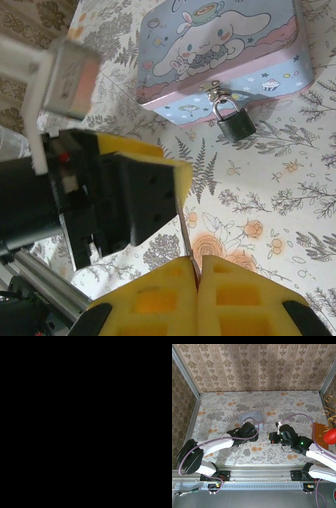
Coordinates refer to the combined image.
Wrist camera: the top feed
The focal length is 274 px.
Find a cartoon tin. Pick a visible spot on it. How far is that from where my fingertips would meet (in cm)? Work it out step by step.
Where the fingertips would meet: pixel (196, 272), depth ~ 9.3 cm
Cartoon tin: pixel (219, 49), depth ~ 24.9 cm
Ahead = object depth - fingertip depth = 24.9 - 9.3 = 15.6 cm
Right of the fingertips ~ 2.3 cm
Down from the fingertips ~ -14.4 cm
Straight-line distance = sqrt(ahead**2 + right**2 + down**2) = sqrt(15.6**2 + 2.3**2 + (-14.4)**2) = 21.4 cm
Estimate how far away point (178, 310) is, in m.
0.062
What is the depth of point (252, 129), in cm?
28.1
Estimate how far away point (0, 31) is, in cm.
59.6
